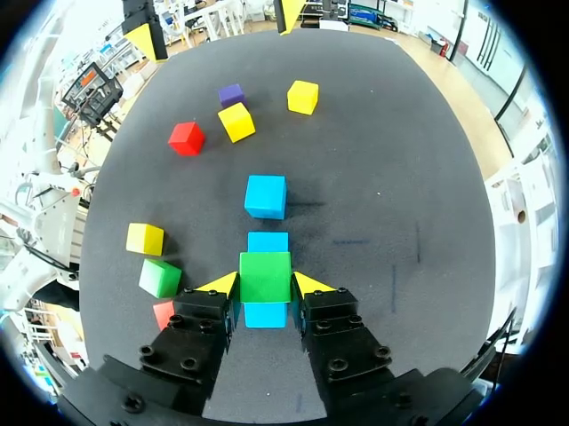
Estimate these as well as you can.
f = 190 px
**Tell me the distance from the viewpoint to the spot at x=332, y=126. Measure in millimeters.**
201 millimeters.

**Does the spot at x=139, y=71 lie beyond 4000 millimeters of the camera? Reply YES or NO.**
NO.

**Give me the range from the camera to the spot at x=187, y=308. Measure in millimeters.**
61 millimeters.

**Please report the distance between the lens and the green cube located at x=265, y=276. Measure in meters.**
0.103 meters.

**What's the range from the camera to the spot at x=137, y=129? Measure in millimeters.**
263 millimeters.

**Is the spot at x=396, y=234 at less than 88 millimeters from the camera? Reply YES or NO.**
NO.

